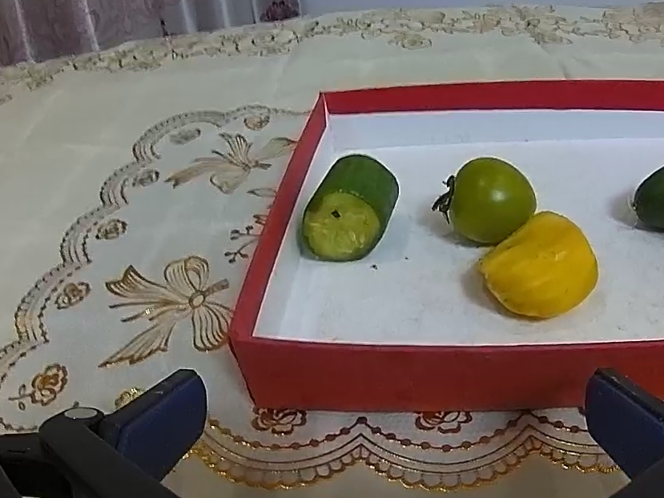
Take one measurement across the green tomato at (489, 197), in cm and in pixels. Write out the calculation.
Physical span ≈ 3.5 cm
Edge pixels: (456, 231), (517, 169)
Span in the image = √((517 - 456)² + (231 - 169)²) = 87 px
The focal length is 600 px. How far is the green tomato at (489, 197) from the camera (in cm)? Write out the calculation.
Depth = focal length × physical span / span in the image = 600 × 3.5 / 87 = 24.1 cm
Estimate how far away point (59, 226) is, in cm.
28.8
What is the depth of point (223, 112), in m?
0.39
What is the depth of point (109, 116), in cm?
40.8
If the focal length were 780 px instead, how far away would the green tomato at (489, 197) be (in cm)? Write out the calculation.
Depth = focal length × physical span / span in the image = 780 × 3.5 / 87 = 31.4 cm
